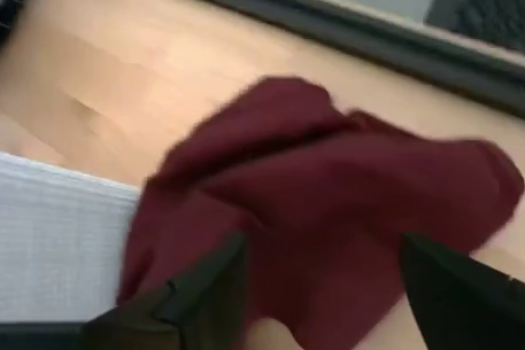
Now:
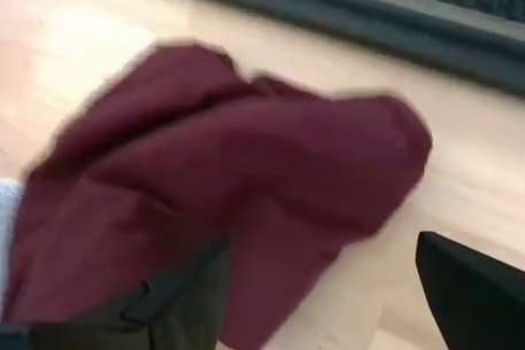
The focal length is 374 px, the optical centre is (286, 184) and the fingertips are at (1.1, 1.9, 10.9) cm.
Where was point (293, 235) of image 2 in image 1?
[379, 260]
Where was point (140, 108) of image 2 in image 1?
[248, 133]
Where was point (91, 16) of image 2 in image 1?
[202, 47]
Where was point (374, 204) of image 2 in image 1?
[459, 240]
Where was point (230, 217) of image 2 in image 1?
[322, 237]
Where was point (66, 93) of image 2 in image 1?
[177, 113]
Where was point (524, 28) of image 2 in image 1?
out of view
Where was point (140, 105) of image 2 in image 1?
[248, 130]
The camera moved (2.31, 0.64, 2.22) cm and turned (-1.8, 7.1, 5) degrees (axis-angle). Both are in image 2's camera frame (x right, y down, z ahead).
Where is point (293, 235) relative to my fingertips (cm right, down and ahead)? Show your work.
Same point in image 1: (379, 260)
Lens distortion: small
With the camera's turn undone = (379, 260) rotated by (1.8, -7.1, -5) degrees = (336, 240)
Parallax in x = 336 - 293 = 43 px
Pixels from centre = 336 - 286 = 50 px
Depth = (focal length · move right - pixels from centre · move ahead) / parallax = (374 · 2.31 - 50 · 2.22) / 43 = (863.94 - 111) / 43 = 752.94 / 43 = 17.5 cm
Right of the camera = (x - centre x) · depth / focal length = (293 - 286) · 17.5 / 374 = 0.3 cm
Down from the camera = (y - centre y) · depth / focal length = (235 - 184) · 17.5 / 374 = 2.4 cm
Offset = (right, down, depth) - fingertips = (0.3, 2.4, 17.5) - (1.1, 1.9, 10.9) = (-0.8, 0.5, 6.6) cm
Between the fingers? no
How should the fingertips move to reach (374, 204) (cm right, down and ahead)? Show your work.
Same point in image 1: (459, 240)
Lens distortion: small
With the camera's turn undone = (459, 240) rotated by (1.8, -7.1, -5) degrees = (409, 213)
Parallax in x = 409 - 374 = 35 px
Pixels from centre = 409 - 286 = 123 px
Depth = (focal length · move right - pixels from centre · move ahead) / parallax = (374 · 2.31 - 123 · 2.22) / 35 = (863.94 - 273.06) / 35 = 590.88 / 35 = 16.9 cm
Right of the camera = (x - centre x) · depth / focal length = (374 - 286) · 16.9 / 374 = 4.0 cm
Down from the camera = (y - centre y) · depth / focal length = (204 - 184) · 16.9 / 374 = 0.9 cm
Offset = (right, down, depth) - fingertips = (4.0, 0.9, 16.9) - (1.1, 1.9, 10.9) = (2.9, -1.0, 6.0) cm
Between the fingers? no
